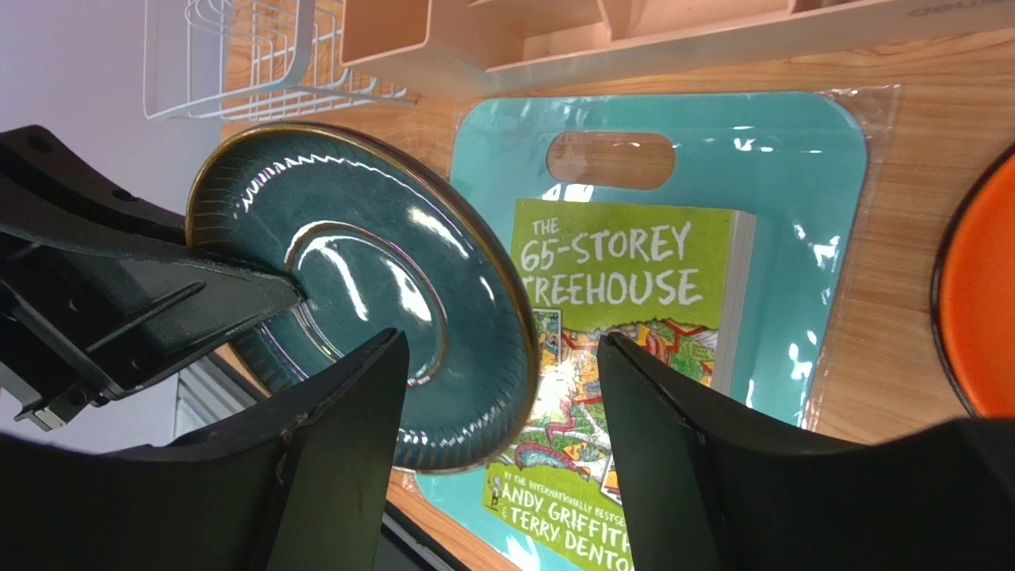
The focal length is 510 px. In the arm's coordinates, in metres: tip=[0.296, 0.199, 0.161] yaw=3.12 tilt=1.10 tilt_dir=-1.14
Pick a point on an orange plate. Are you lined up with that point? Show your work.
Orange plate: at (974, 272)
Spot straight below the gripper: (501, 342)
Offset right in the image ≈ 0.108 m
Offset up in the image ≈ 0.020 m
Image right, in the arm's axes = (cos(yaw), sin(yaw)) = (cos(3.12), sin(3.12)) = (-1.000, 0.022)
Image up, in the arm's axes = (-sin(yaw), cos(yaw)) = (-0.022, -1.000)
Move = offset right × image right + offset up × image up = 0.108 × (-1.000, 0.022) + 0.020 × (-0.022, -1.000) = (-0.108, -0.018) m
Goal = tip + move = (0.296, 0.199) + (-0.108, -0.018) = (0.188, 0.181) m
Distance to move = √((-0.108)² + (-0.018)²) = 0.109 m
Lined up (within 0.02 m)? 0.109 ≥ 0.02, so no
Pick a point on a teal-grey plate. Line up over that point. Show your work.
Teal-grey plate: at (315, 205)
Spot straight below the gripper: (501, 342)
Offset right in the image ≈ -0.055 m
Offset up in the image ≈ 0.044 m
Image right, in the arm's axes = (cos(yaw), sin(yaw)) = (cos(3.12), sin(3.12)) = (-1.000, 0.022)
Image up, in the arm's axes = (-sin(yaw), cos(yaw)) = (-0.022, -1.000)
Move = offset right × image right + offset up × image up = -0.055 × (-1.000, 0.022) + 0.044 × (-0.022, -1.000) = (0.054, -0.045) m
Goal = tip + move = (0.296, 0.199) + (0.054, -0.045) = (0.350, 0.154) m
Distance to move = √(0.054² + (-0.045)²) = 0.070 m
Lined up to begin with (within 0.02 m)? 0.070 ≥ 0.02, so no
